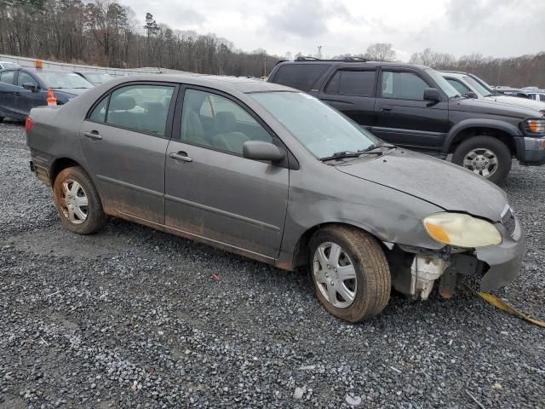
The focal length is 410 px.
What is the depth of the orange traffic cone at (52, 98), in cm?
908.6
